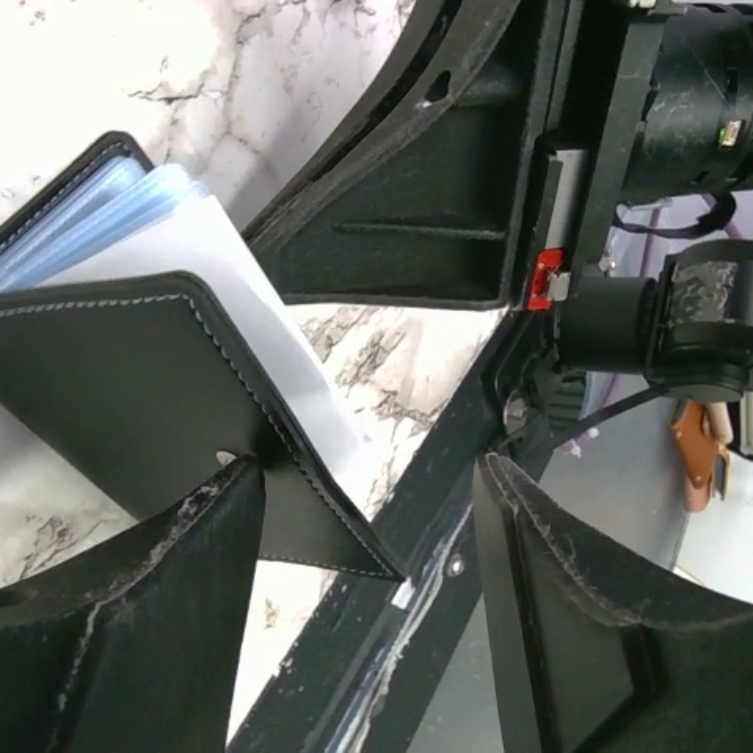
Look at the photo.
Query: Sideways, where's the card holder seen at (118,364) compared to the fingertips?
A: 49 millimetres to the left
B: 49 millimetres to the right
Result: A: 49 millimetres to the left
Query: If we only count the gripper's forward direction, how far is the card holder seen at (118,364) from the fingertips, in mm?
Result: 7 millimetres
